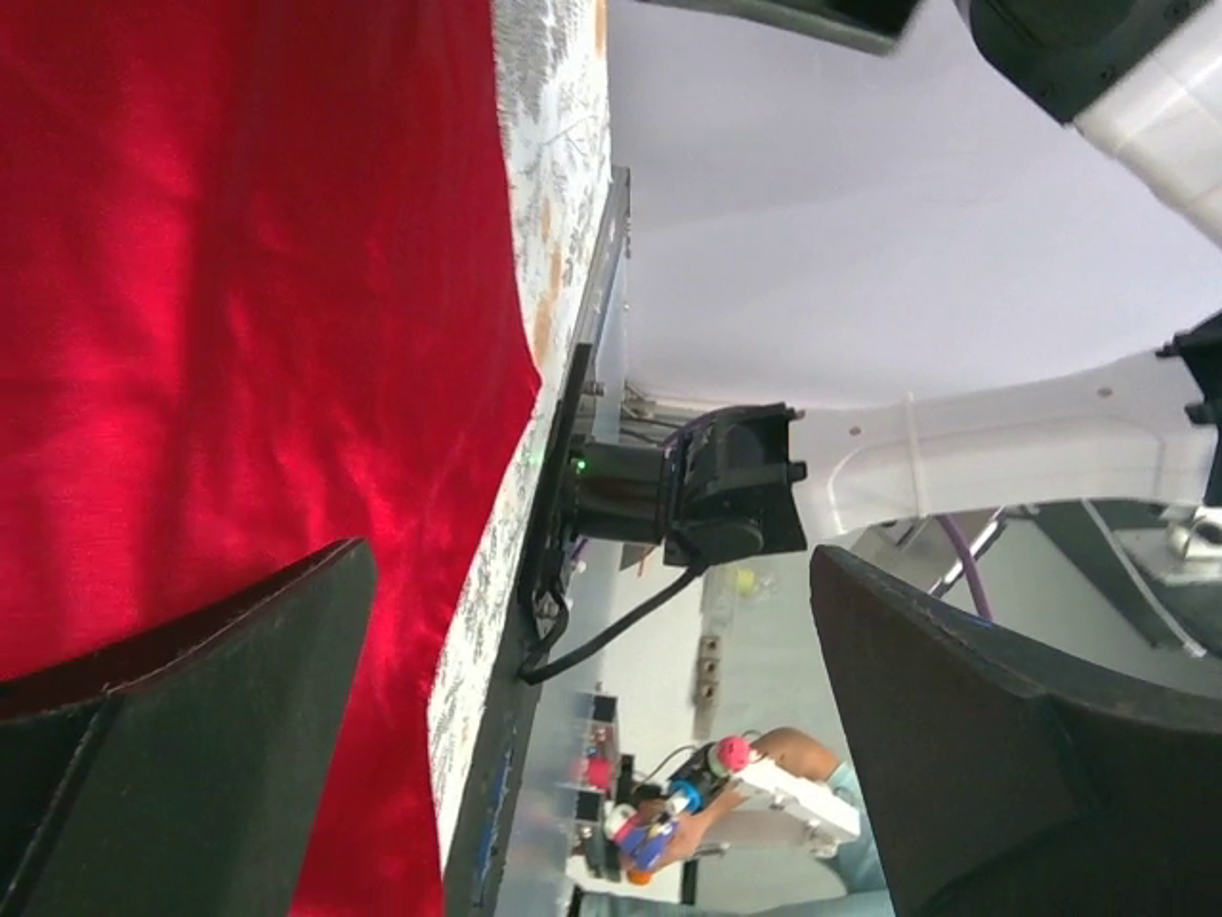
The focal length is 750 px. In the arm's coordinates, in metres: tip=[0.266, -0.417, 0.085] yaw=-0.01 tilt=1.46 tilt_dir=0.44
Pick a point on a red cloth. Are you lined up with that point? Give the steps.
Red cloth: pixel (264, 358)
Going straight down, the gripper lands at: (298, 535)
Gap right in the image ≈ -0.002 m
Gap up in the image ≈ 0.039 m
Image right, in the arm's axes = (cos(yaw), sin(yaw)) = (cos(-0.01), sin(-0.01)) = (1.000, -0.010)
Image up, in the arm's axes = (-sin(yaw), cos(yaw)) = (0.010, 1.000)
Move = gap right × image right + gap up × image up = -0.002 × (1.000, -0.010) + 0.039 × (0.010, 1.000) = (-0.002, 0.039) m
Target = tip + move = (0.266, -0.417) + (-0.002, 0.039) = (0.264, -0.378) m
Length of the move = √((-0.002)² + 0.039²) = 0.039 m
Lined up (within 0.02 m)? 0.039 ≥ 0.02, so no
